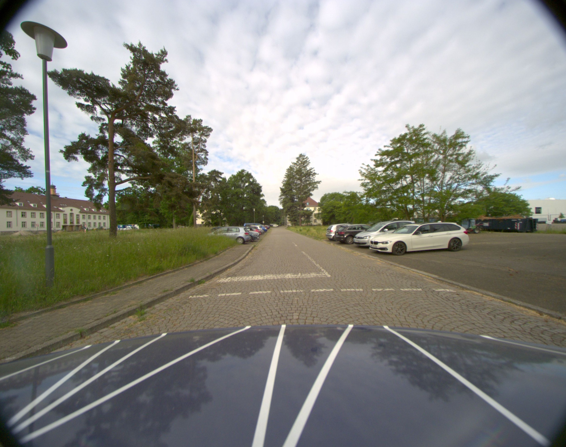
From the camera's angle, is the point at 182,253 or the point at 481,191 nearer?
the point at 182,253

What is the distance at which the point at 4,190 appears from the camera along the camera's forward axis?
3427cm

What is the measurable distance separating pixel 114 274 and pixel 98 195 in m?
65.5

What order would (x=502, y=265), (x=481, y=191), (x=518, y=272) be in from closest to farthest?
(x=518, y=272)
(x=502, y=265)
(x=481, y=191)

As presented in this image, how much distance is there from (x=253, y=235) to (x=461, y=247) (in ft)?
47.8

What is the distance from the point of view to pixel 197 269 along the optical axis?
7.53 metres

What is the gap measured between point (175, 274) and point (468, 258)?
11.6 meters

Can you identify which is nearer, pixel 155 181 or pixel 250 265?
pixel 250 265

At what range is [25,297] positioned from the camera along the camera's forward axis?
3699 mm

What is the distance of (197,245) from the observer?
31.7ft

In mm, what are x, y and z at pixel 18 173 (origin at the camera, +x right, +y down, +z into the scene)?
(-47061, -9241, 35176)

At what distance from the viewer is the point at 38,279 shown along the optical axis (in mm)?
4092

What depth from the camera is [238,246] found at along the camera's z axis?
14.6 metres

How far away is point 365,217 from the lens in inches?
758

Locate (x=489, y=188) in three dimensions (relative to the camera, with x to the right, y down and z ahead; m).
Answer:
(17.90, -3.25, 17.35)

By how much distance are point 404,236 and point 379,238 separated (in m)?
1.13

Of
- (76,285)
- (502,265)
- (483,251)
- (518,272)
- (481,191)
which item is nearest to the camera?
(76,285)

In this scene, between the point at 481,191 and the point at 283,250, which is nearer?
the point at 283,250

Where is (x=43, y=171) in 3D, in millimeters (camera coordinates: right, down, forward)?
(-4758, -1067, 3929)

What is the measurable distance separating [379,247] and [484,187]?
16.4 m

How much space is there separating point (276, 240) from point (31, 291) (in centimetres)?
1722

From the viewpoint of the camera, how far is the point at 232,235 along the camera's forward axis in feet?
52.1

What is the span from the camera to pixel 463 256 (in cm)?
891
